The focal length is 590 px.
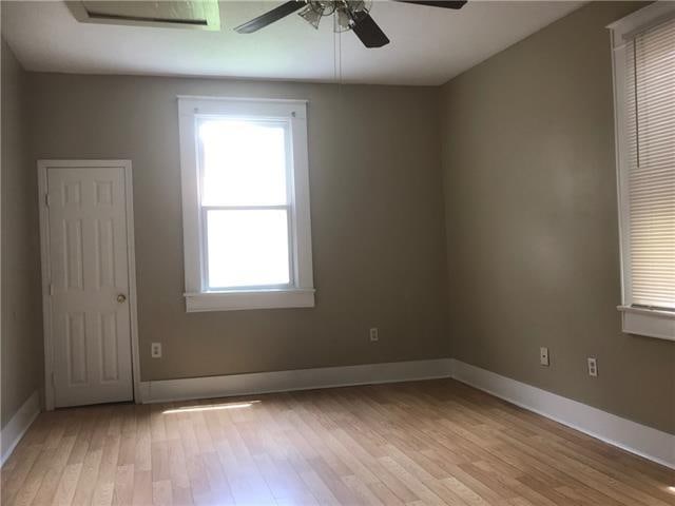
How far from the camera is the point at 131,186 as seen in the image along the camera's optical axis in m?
4.88

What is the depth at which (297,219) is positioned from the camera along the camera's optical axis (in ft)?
17.1

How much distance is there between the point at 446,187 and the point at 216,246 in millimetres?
2178

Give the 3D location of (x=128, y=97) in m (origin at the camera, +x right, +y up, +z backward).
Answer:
(-1.73, 1.28, -4.89)

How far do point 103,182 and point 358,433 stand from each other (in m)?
2.85

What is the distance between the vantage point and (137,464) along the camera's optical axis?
3445 millimetres

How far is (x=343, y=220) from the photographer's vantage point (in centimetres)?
536

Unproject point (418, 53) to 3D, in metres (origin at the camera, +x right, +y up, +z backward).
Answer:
(0.62, 1.54, -4.57)

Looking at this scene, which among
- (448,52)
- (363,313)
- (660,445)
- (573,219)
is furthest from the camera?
(363,313)

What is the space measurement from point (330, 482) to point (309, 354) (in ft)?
7.13

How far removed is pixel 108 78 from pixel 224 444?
308cm

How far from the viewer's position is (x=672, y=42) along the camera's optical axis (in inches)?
122

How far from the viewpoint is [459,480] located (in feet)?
10.1

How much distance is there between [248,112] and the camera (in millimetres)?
5109

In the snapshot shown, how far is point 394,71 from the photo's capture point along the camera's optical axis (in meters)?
5.03

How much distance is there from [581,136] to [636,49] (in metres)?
0.61

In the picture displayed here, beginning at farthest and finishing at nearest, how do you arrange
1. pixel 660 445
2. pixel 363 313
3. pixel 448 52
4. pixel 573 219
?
pixel 363 313, pixel 448 52, pixel 573 219, pixel 660 445

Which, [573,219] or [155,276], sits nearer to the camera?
[573,219]

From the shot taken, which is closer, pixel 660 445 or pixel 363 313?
pixel 660 445

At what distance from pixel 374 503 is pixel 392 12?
112 inches

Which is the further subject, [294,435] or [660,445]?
[294,435]

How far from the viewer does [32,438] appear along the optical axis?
4.00 meters

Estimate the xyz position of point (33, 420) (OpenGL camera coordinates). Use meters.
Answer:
(-2.26, -1.24, -4.39)
